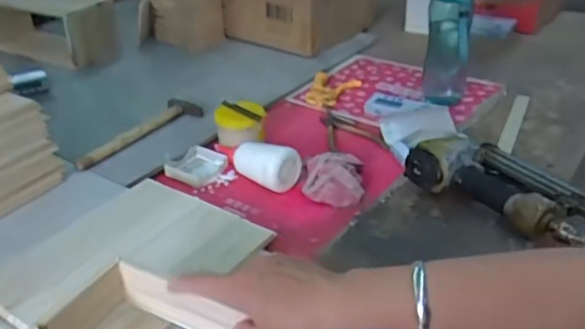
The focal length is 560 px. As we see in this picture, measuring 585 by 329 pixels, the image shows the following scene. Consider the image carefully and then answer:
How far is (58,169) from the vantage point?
808 millimetres

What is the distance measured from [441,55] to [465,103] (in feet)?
0.399

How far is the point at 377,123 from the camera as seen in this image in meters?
0.994

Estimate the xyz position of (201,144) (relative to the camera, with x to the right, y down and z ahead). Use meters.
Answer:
(-0.150, -0.034, 0.927)

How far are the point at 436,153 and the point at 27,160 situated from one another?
0.563m

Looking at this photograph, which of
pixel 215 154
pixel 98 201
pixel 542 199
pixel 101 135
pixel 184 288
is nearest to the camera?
pixel 184 288

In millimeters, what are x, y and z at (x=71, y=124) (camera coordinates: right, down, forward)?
(-416, -75, 1050)

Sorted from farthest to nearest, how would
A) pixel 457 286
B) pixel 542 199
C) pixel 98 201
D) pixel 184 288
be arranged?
pixel 98 201 > pixel 542 199 > pixel 184 288 > pixel 457 286

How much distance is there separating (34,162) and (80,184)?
69 mm

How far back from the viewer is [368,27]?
4.751 feet

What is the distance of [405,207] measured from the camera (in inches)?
30.58

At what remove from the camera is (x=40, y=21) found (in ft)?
4.526

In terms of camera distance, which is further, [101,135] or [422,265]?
[101,135]

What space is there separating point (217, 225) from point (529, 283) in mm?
419

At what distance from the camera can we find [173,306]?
54.2 cm

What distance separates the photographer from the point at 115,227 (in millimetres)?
738

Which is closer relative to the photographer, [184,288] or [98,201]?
[184,288]

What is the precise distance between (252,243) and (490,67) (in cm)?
81.7

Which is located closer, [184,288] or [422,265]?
[422,265]

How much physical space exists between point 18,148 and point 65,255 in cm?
19.0

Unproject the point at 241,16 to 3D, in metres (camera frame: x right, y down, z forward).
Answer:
(-0.119, -0.346, 1.312)

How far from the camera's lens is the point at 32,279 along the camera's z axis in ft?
2.091

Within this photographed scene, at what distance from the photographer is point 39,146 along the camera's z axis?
78.3cm
